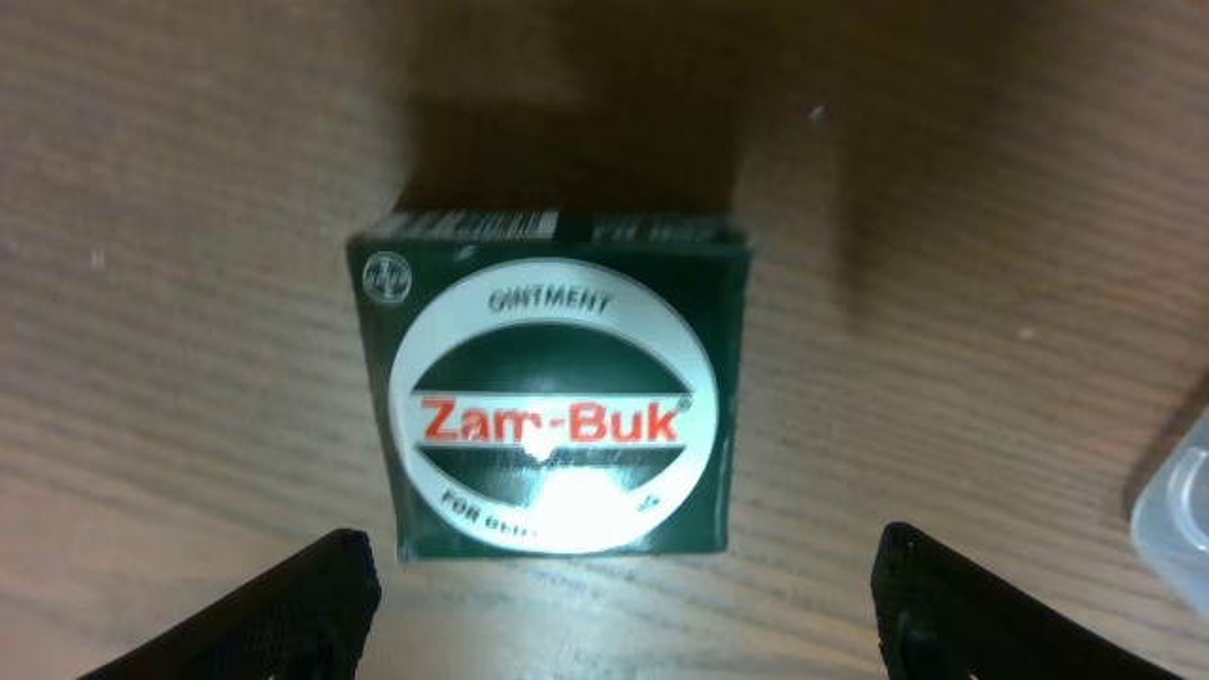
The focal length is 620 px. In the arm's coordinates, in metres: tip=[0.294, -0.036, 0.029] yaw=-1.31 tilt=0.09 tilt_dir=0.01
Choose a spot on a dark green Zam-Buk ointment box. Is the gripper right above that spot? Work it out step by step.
Dark green Zam-Buk ointment box: at (548, 386)
Spot straight below the gripper: (600, 515)
Gap right in the picture: about -0.008 m
Gap up in the picture: about 0.024 m
Picture right, in the arm's axes = (cos(yaw), sin(yaw)) = (cos(-1.31), sin(-1.31)) = (0.258, -0.966)
Picture up, in the arm's axes = (-sin(yaw), cos(yaw)) = (0.966, 0.258)
Move = gap right * picture right + gap up * picture up = -0.008 * (0.258, -0.966) + 0.024 * (0.966, 0.258) = (0.021, 0.014) m
Goal = tip + move = (0.294, -0.036) + (0.021, 0.014) = (0.315, -0.022) m
Distance to move = sqrt(0.021^2 + 0.014^2) = 0.025 m
Lined up (within 0.02 m)? 0.025 >= 0.02, so no
